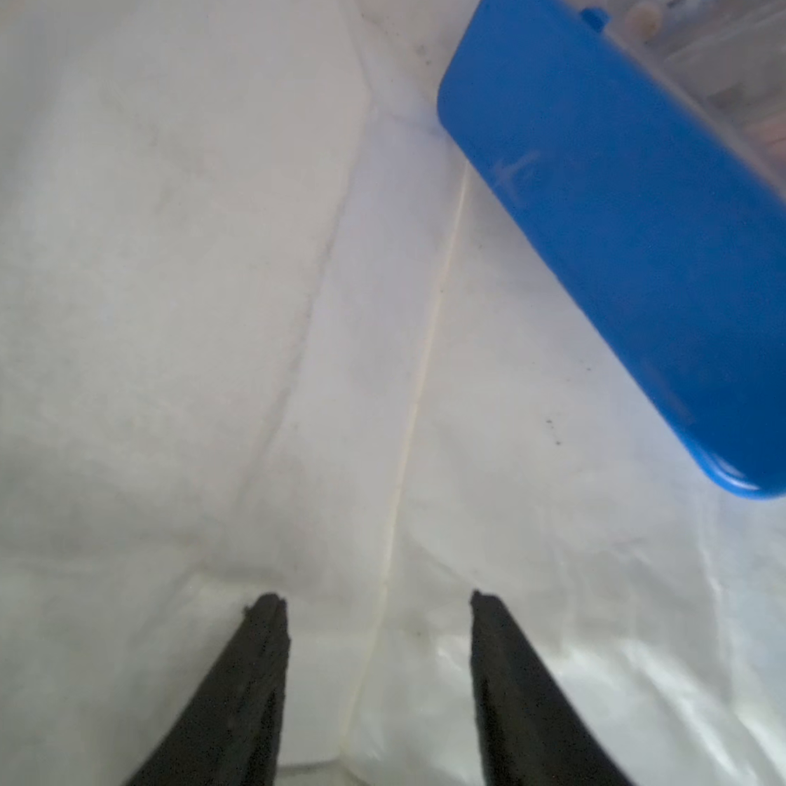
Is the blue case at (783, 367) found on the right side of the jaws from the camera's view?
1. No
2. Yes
2. Yes
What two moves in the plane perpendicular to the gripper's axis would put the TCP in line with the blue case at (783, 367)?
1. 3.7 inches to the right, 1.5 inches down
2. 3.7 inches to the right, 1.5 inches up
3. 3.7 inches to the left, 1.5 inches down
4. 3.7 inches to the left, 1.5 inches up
2. 3.7 inches to the right, 1.5 inches up
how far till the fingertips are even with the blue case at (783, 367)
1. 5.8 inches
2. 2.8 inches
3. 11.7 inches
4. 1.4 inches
4. 1.4 inches
